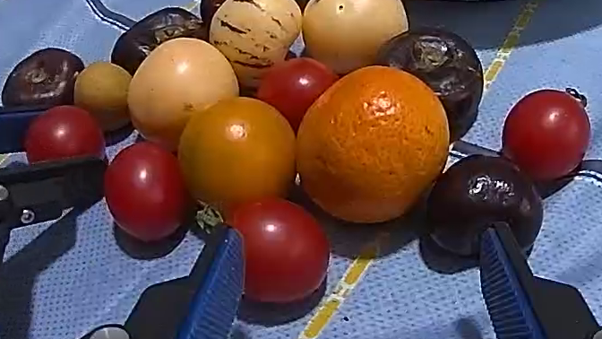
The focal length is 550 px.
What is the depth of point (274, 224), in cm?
14.2
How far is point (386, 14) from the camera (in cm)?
21.2
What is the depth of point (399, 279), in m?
0.15
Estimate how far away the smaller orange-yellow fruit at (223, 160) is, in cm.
16.9
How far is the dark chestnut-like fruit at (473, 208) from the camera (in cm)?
15.4
